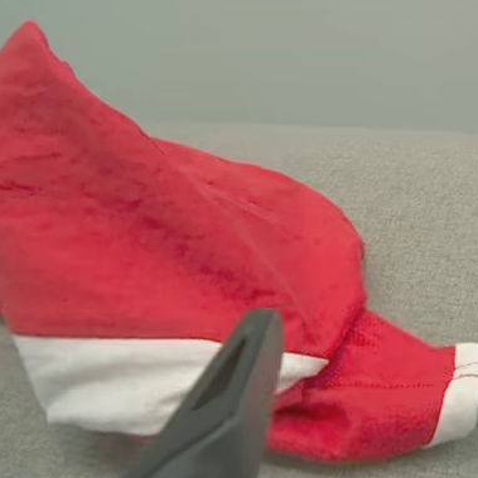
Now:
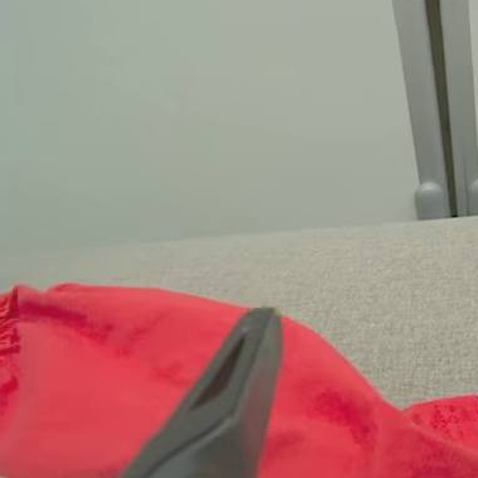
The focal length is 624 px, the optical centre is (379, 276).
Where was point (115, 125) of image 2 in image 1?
[214, 8]
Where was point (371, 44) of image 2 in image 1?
out of view
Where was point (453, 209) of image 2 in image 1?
out of view
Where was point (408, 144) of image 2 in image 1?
out of view
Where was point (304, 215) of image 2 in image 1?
[389, 125]
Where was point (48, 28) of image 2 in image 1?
out of view
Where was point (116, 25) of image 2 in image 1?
out of view
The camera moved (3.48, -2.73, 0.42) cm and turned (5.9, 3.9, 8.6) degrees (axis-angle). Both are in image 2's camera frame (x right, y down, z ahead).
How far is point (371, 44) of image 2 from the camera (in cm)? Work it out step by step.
Match in image 1: out of view, so can't triangulate
Estimated depth ≈ 73.4 cm
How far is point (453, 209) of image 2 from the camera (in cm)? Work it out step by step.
Match in image 1: out of view, so can't triangulate
Estimated depth ≈ 84.0 cm
